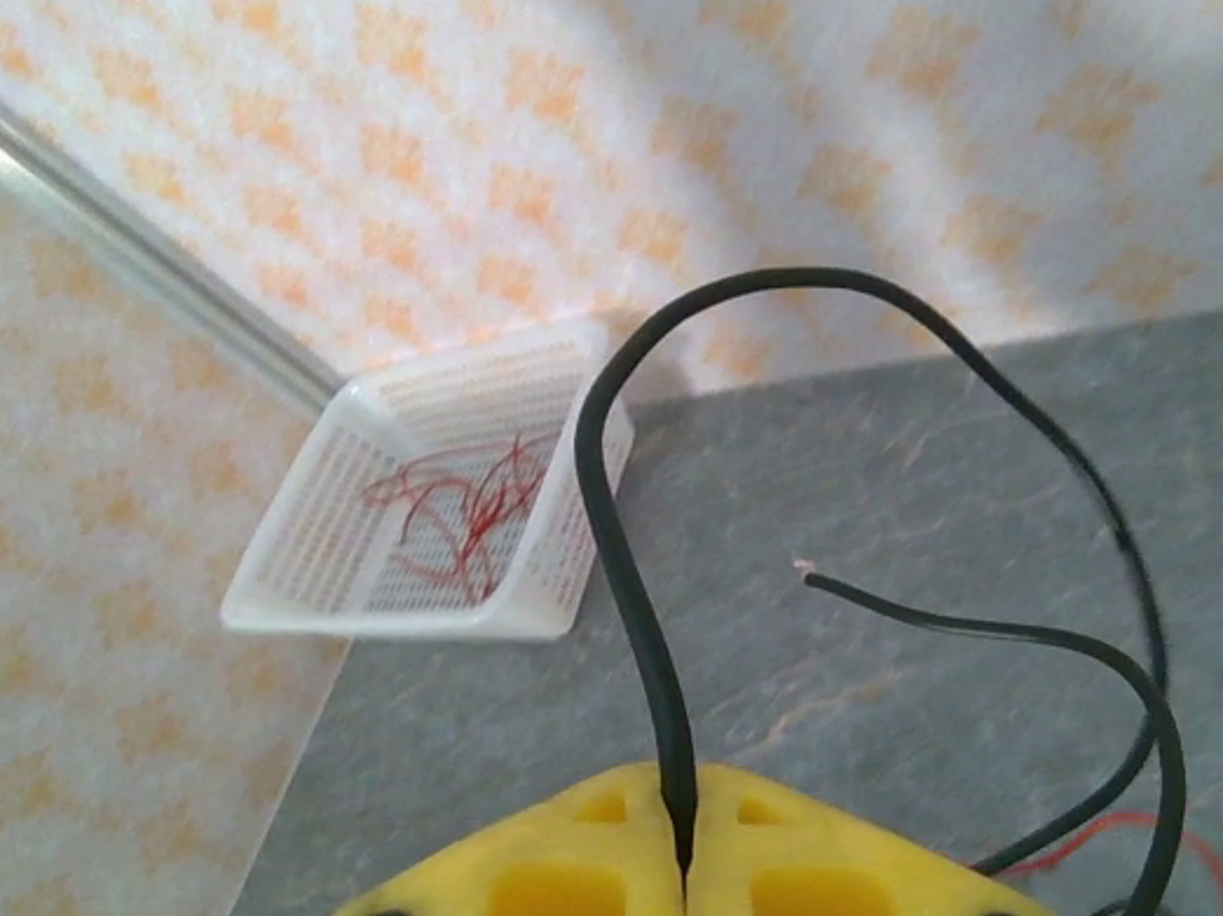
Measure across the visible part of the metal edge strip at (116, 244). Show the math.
Physical size ≈ 4.8 cm
Opposite edges: (103, 261), (140, 216)
Size in the image = √((140 - 103)² + (261 - 216)²) = 58 px
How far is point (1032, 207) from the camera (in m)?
0.531
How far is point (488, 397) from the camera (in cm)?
81.9
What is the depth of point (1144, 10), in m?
0.425
